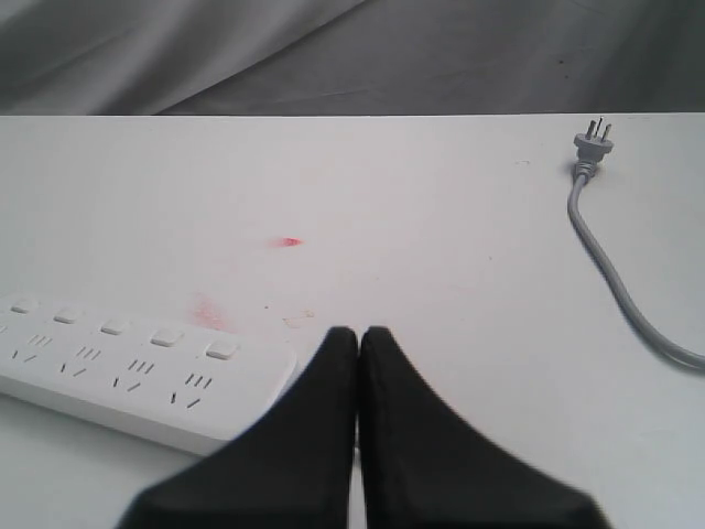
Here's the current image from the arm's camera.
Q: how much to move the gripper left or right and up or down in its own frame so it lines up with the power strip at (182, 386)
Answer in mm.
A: left by 97 / down by 113
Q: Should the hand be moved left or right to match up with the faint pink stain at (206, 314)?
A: left
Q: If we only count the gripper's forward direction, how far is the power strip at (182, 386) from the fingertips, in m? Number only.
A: 0.165
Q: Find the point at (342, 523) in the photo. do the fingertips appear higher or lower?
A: higher
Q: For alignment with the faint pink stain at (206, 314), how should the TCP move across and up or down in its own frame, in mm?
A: left by 107 / down by 120
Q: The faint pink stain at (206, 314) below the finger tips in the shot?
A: no
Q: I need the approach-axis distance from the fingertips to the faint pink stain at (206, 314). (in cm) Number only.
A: 26.4
